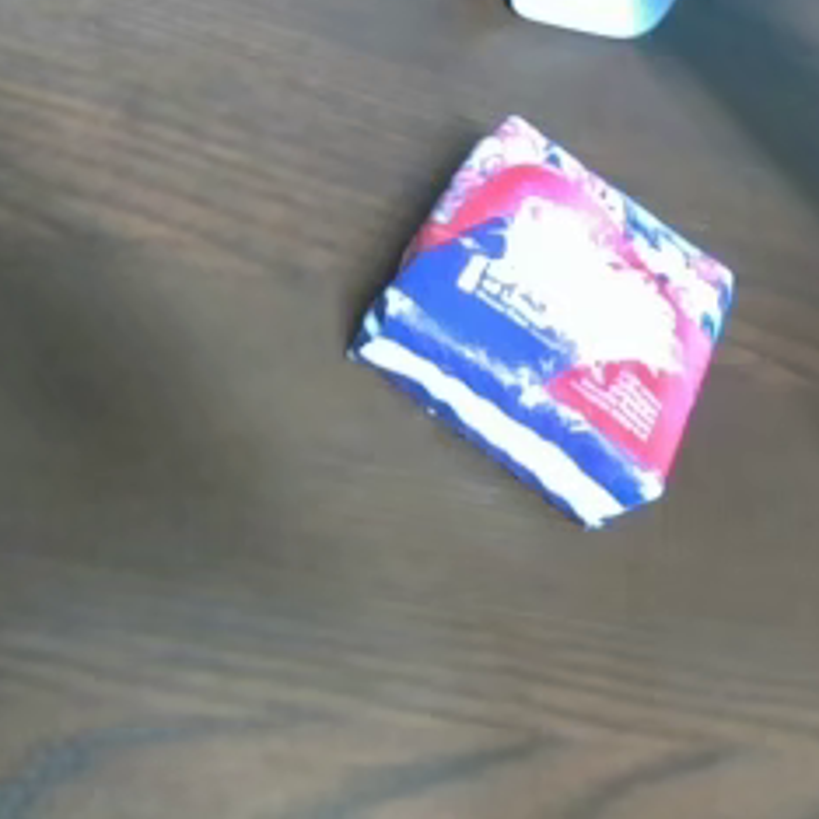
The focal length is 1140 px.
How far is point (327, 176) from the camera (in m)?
0.502
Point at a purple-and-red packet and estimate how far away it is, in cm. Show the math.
Position in the image: (547, 309)
Opposite edges: (425, 229), (686, 418)
Apparent span = √((686 - 425)² + (418 - 229)²) = 322 px
Actual span ≈ 13.5 cm
Distance from the camera = focal length · actual span / apparent span = 1140 · 13.5 / 322 = 47.8 cm
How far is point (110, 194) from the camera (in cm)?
46.1
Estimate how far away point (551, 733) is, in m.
0.451
